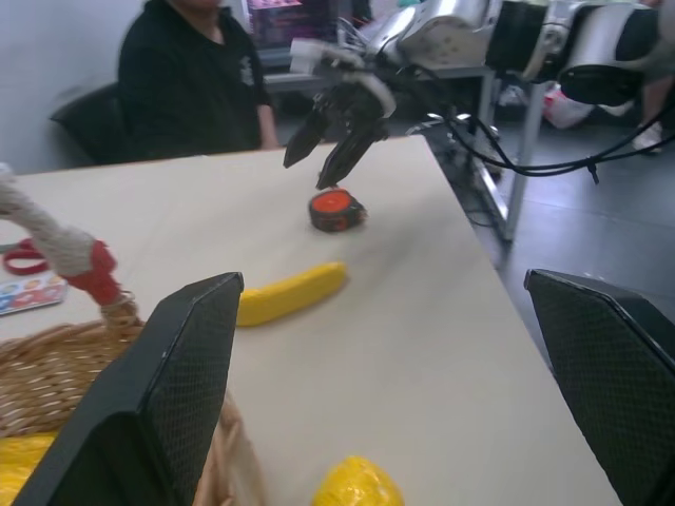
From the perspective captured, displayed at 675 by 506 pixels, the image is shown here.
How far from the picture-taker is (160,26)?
896mm

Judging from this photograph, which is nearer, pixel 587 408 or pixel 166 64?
pixel 587 408

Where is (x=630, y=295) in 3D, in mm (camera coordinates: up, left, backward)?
(-8, -53, -74)

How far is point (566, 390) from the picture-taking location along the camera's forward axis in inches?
3.31

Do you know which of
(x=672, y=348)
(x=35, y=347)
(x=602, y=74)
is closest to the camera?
(x=672, y=348)

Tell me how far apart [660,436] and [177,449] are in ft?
0.24

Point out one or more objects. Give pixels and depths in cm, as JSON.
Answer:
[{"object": "person", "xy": [195, 74], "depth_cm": 94.2}]

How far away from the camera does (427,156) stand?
26.27 inches

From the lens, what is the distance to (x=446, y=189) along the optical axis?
1.874 feet

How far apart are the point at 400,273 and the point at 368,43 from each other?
0.23 m

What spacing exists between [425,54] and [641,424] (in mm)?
381

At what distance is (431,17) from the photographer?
35.1 centimetres

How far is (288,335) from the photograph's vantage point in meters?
0.37

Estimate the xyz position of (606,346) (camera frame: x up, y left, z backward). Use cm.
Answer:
(-1.6, -4.8, -7.2)

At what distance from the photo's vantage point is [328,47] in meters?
0.37

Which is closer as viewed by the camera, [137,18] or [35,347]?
[35,347]

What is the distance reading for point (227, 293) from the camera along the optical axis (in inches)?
3.54

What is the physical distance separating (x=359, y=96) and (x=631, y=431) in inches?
14.50
